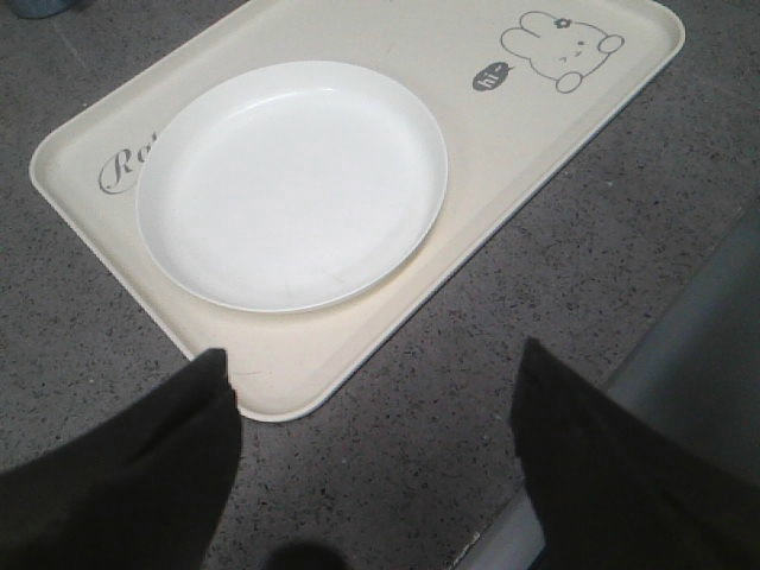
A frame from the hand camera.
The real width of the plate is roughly 18.6 cm.
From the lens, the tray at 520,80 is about 39.2 cm away.
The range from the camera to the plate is 36.4 cm.
